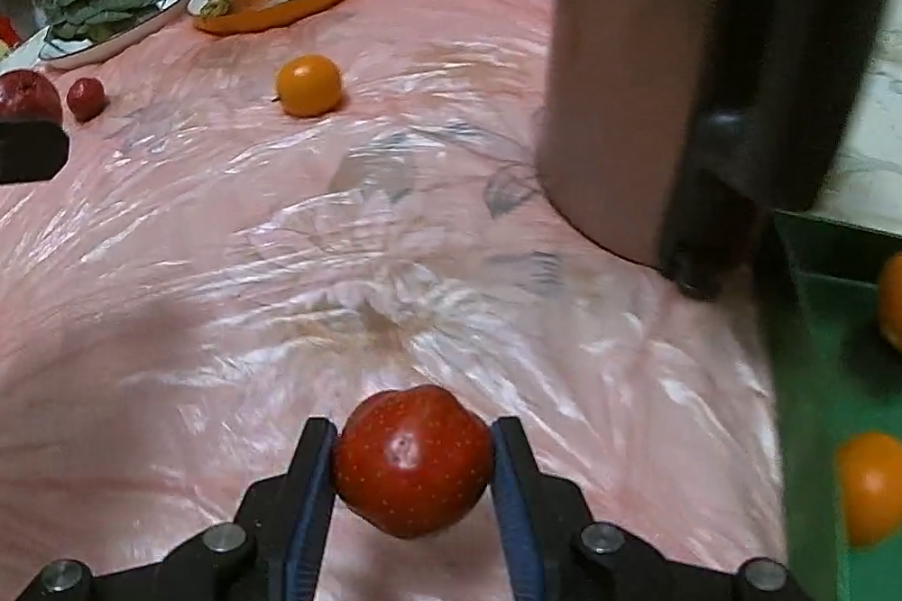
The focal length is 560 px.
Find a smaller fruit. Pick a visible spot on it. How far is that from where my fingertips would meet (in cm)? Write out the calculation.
Where the fingertips would meet: at (416, 440), depth: about 12.9 cm
Smaller fruit: at (412, 461), depth: about 9.6 cm
Forward = object depth - fingertip depth = 9.6 - 12.9 = -3.3 cm
Right of the fingertips: about -0.1 cm
Down from the fingertips: about -0.5 cm
Distance = sqrt(forward^2 + right^2 + down^2) = sqrt((-3.3)^2 + (-0.1)^2 + (-0.5)^2) = 3.3 cm
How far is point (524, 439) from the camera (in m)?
0.102
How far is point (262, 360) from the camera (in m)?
0.202
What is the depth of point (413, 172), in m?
0.271
